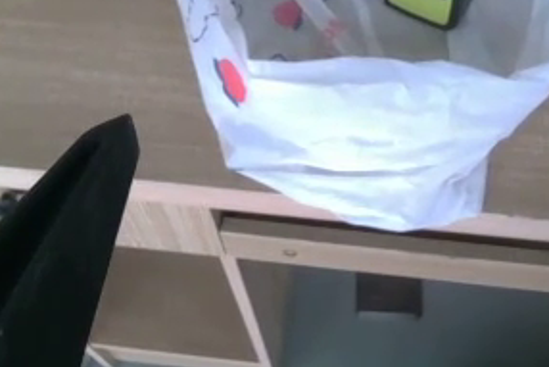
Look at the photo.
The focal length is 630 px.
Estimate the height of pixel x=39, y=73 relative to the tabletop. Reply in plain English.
Measured up from the tabletop, pixel x=39, y=73 is at 0.0 cm.
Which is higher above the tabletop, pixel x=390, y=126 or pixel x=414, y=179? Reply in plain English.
Of pixel x=390, y=126 and pixel x=414, y=179, pixel x=390, y=126 is higher.
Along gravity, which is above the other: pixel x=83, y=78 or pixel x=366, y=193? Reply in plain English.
Of pixel x=83, y=78 and pixel x=366, y=193, pixel x=366, y=193 is higher.
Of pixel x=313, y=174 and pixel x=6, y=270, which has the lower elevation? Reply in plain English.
The one that's lower is pixel x=313, y=174.
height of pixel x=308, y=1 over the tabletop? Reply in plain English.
Pixel x=308, y=1 is 2.1 cm above the tabletop.
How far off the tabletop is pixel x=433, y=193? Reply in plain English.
Relative to the tabletop, the height of pixel x=433, y=193 is 3.1 cm.
